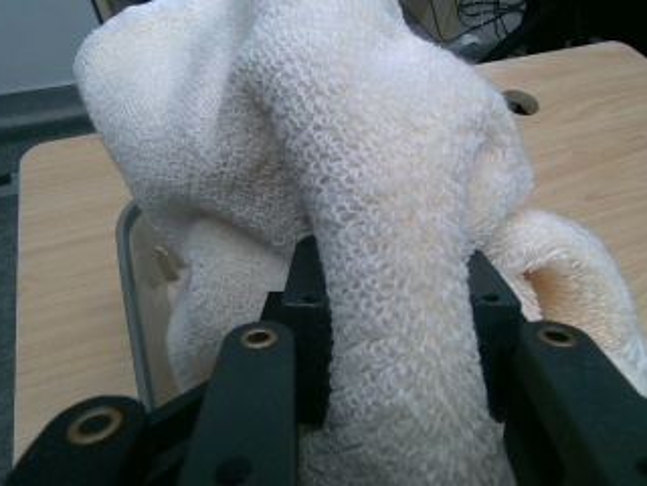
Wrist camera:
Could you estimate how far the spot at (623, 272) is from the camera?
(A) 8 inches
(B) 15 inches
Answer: (B) 15 inches
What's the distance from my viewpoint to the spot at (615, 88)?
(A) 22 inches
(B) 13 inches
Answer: (A) 22 inches
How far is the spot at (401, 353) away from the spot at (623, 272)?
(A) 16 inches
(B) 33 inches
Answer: (A) 16 inches
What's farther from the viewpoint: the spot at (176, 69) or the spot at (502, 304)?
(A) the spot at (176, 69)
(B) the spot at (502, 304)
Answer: (A) the spot at (176, 69)
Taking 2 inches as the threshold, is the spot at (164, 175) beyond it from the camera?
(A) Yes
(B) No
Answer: (A) Yes
